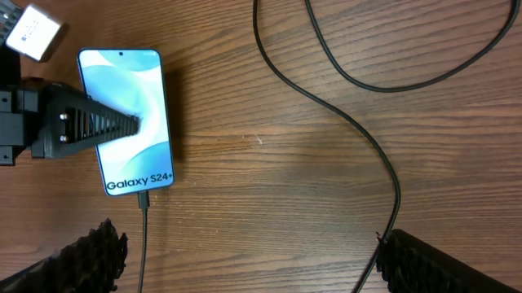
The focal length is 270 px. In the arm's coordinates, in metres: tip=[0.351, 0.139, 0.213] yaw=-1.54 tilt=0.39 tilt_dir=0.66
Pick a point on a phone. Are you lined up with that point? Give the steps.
Phone: at (120, 72)
Spot straight below the gripper: (304, 154)
Error right in the image ≈ -0.181 m
Error up in the image ≈ 0.089 m
Image right, in the arm's axes = (cos(yaw), sin(yaw)) = (cos(-1.54), sin(-1.54)) = (0.031, -1.000)
Image up, in the arm's axes = (-sin(yaw), cos(yaw)) = (1.000, 0.031)
Move = error right × image right + error up × image up = -0.181 × (0.031, -1.000) + 0.089 × (1.000, 0.031) = (0.083, 0.184) m
Goal = tip + move = (0.351, 0.139) + (0.083, 0.184) = (0.434, 0.323) m
Distance to move = √(0.083² + 0.184²) = 0.202 m
Lined up (within 0.02 m)? 0.202 ≥ 0.02, so no
